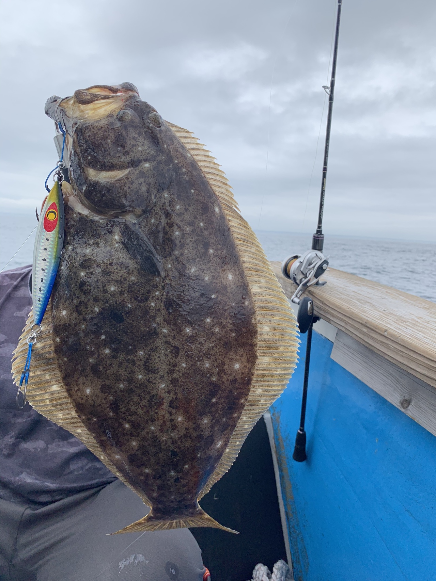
Question: farther from camera: the fishing lure or the fish tail fin @ column 174, row 523?
[a] the fishing lure
[b] the fish tail fin
Answer: b

Question: farther from camera: the fishing reel or the dorsal fin @ column 264, row 307?
[a] the dorsal fin
[b] the fishing reel
Answer: b

Question: farther from camera: the spot at column 42, row 255 or the spot at column 14, row 437?
[a] the spot at column 14, row 437
[b] the spot at column 42, row 255
Answer: a

Question: How far off is the fish head from whoever took this picture?
[a] 37.9 centimetres
[b] 88.5 centimetres
[c] 57.9 centimetres
[d] 135.2 centimetres
Answer: a

Question: How far off is the fishing lure @ column 44, row 263 from the fish head @ column 114, row 148?
[a] 48.0 centimetres
[b] 19.5 centimetres
[c] 30.6 centimetres
[d] 12.5 centimetres
Answer: d

